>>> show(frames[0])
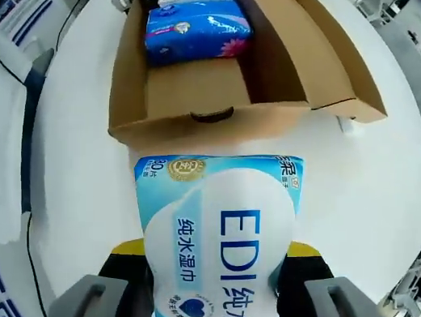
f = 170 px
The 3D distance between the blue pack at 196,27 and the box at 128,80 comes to 10.4 cm.
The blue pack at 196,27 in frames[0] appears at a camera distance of 16.0 cm.
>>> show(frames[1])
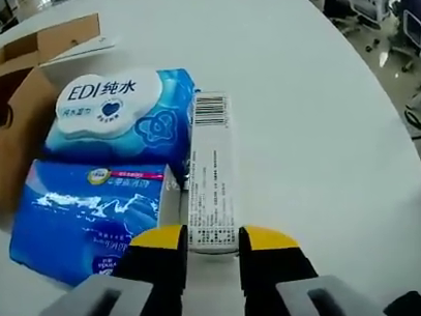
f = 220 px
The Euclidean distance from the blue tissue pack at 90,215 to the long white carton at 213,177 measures 8.0 cm.
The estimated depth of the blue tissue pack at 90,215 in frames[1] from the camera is 11.8 cm.
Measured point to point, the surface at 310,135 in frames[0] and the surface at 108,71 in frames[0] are 31.6 cm apart.
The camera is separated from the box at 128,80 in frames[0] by 14.4 cm.
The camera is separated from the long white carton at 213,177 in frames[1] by 12.4 cm.
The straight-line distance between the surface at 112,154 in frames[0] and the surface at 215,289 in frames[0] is 19.3 cm.
